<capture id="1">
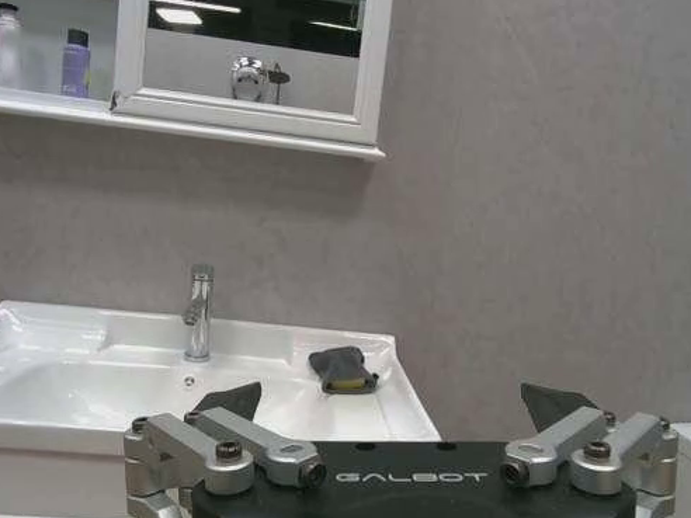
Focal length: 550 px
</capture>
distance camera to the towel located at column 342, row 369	0.963 m
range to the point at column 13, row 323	1.037 m
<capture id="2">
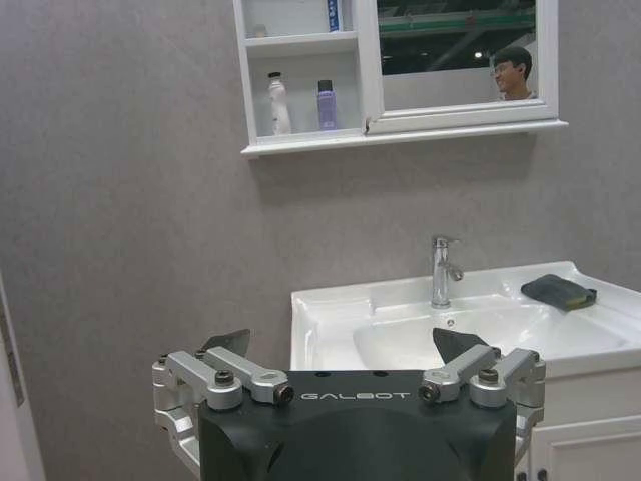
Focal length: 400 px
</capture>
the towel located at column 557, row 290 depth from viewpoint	0.926 m
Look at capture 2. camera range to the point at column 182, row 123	0.952 m
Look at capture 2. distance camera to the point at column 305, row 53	0.919 m
